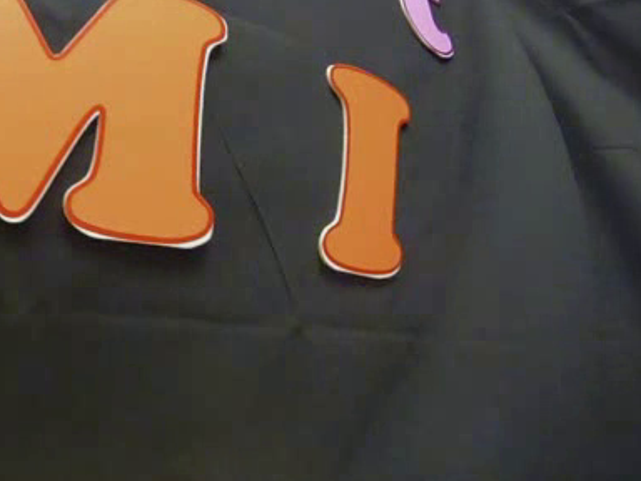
How much farther than the spot at 131,25 is the spot at 458,418 from the camera?
Answer: about 42.4cm
How much farther than the spot at 256,403 is the spot at 493,239 from the camera?
Answer: about 38.1cm
How much farther than the spot at 154,49 is the spot at 247,129 from the camera?
Answer: about 8.5cm
